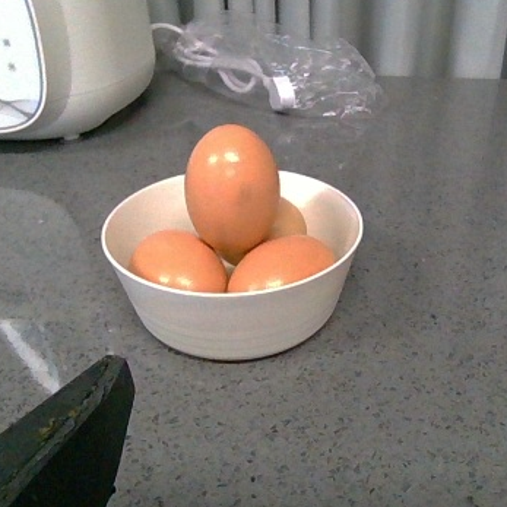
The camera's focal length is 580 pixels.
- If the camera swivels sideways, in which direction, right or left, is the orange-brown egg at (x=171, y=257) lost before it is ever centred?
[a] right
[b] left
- [a]
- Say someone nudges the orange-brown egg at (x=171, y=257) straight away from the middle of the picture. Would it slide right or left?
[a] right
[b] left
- [b]
